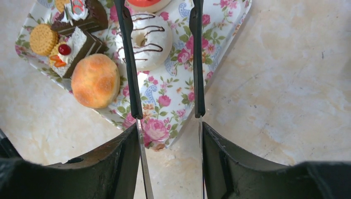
> Check whether the bun near <95, 80> measures more than 10 centimeters from side to side.
No.
